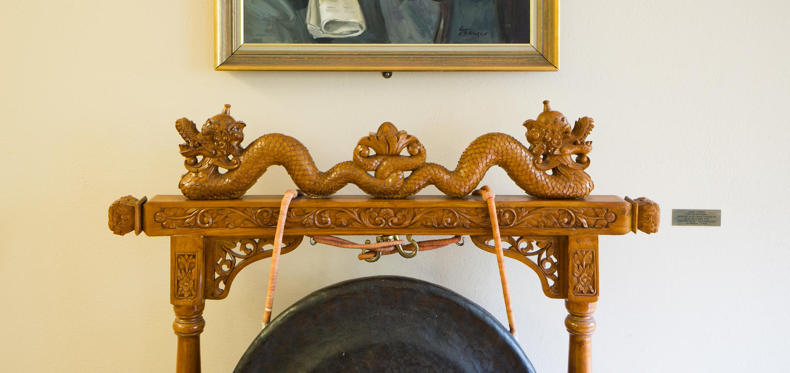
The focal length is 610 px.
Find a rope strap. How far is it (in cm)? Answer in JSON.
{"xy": [499, 251], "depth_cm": 118.5}
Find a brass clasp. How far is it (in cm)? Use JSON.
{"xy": [397, 247], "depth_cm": 124.2}
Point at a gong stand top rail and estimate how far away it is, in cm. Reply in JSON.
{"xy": [374, 215], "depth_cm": 118.5}
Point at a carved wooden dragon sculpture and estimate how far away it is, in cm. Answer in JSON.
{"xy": [387, 161], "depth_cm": 118.6}
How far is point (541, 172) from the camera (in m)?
1.206
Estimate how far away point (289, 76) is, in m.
1.408
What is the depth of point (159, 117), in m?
1.405
